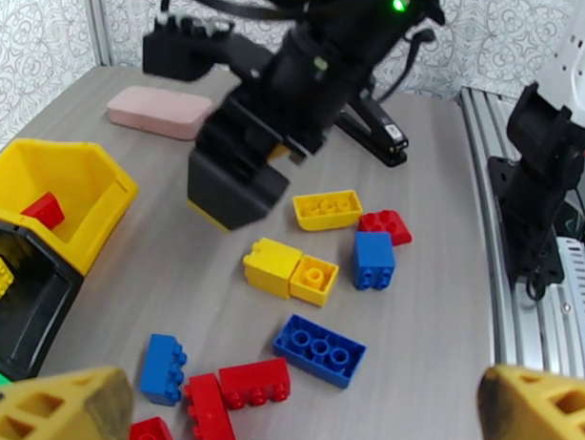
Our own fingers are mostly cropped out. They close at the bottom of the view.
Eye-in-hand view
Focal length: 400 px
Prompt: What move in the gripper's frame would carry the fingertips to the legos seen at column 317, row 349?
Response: Right: 14 mm, down: 147 mm, forward: 149 mm

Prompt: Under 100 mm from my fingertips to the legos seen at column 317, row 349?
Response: No

